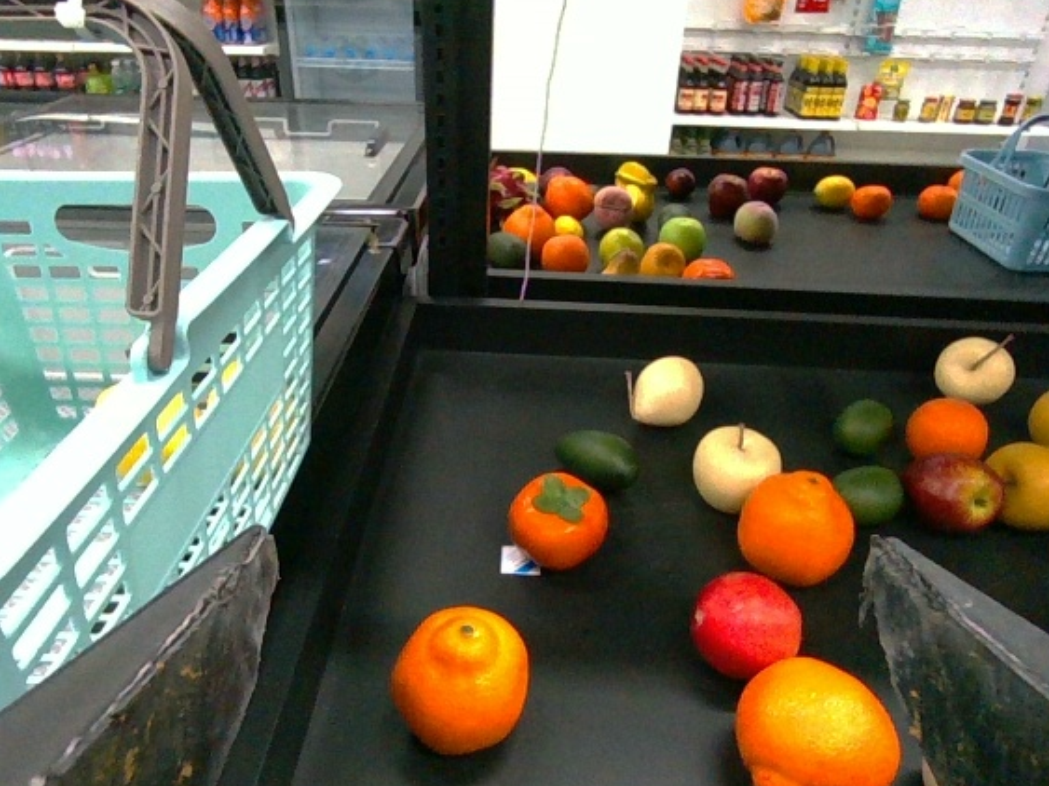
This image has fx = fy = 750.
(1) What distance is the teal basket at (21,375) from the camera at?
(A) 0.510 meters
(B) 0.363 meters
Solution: A
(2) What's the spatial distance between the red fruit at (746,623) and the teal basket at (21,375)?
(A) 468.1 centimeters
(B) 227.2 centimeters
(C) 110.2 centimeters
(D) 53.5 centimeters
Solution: D
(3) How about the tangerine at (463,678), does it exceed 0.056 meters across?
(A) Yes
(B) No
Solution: A
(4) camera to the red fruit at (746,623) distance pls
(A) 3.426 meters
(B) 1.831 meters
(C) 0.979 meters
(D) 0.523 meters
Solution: D
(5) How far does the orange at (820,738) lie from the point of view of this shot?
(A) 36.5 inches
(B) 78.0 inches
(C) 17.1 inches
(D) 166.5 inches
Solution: C
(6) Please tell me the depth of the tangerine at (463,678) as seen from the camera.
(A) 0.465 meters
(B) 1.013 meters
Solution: A
